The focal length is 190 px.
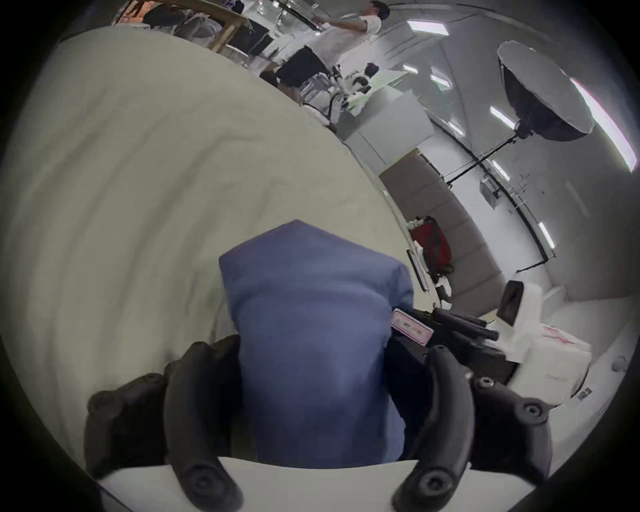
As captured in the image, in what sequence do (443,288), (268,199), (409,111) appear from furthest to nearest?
(409,111) > (443,288) > (268,199)

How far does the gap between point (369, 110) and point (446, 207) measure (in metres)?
2.83

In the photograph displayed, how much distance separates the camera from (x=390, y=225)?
2.010 feet

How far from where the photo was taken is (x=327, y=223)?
0.854 feet

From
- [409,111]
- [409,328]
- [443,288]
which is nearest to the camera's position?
[409,328]

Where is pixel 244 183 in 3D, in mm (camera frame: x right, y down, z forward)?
(-76, -73, 171)

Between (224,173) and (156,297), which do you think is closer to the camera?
(156,297)

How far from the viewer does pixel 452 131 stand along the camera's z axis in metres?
5.37

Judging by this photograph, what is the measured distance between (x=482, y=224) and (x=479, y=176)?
6.340 feet

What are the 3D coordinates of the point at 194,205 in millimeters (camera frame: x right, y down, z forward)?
(-93, -38, 117)

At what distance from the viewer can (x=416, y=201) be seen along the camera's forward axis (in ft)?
3.36

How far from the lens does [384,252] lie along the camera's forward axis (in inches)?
15.99

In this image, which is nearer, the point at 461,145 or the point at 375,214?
the point at 375,214

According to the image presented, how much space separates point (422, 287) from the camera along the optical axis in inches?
21.88

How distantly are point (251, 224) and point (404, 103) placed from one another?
135.98 inches

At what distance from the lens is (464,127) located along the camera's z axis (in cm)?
543.9

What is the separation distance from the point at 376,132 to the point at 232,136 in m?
3.30

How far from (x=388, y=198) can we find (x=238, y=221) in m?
0.94

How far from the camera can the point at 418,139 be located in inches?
106.73

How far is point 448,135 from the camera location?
5.44 m

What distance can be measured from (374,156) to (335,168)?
3162mm

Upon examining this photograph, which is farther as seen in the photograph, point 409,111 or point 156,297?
point 409,111

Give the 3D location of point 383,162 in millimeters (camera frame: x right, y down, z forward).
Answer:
(1165, -1761, 3146)
